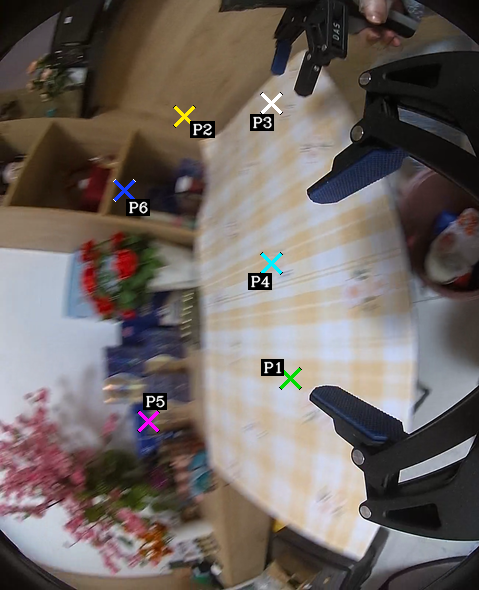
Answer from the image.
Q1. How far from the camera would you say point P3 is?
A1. Estimated at 47.0 centimetres.

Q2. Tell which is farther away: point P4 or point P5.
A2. Point P5 is the farther one.

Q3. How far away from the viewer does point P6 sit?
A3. I'd say 88.9 centimetres.

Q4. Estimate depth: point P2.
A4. Close to 69.9 centimetres.

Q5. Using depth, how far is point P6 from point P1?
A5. Somewhere around 106.4 centimetres.

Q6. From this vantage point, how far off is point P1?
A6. Approximately 35.8 centimetres.

